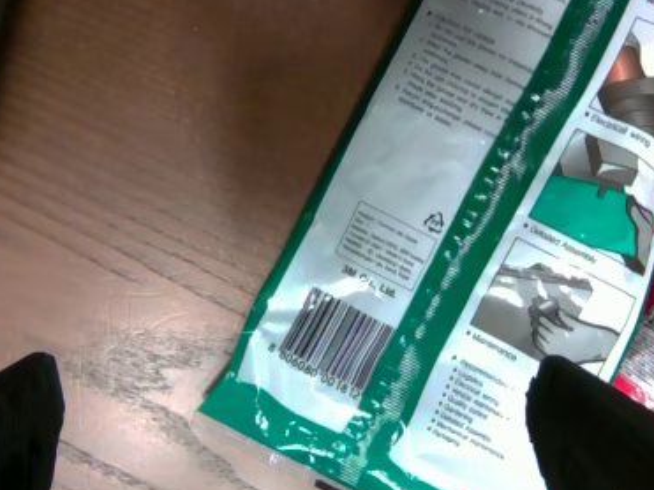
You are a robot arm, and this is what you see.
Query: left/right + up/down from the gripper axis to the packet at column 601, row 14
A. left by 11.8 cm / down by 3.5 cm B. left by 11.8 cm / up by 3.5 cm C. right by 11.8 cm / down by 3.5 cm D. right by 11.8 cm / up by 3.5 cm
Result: D. right by 11.8 cm / up by 3.5 cm
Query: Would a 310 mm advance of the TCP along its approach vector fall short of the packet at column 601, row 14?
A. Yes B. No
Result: B. No
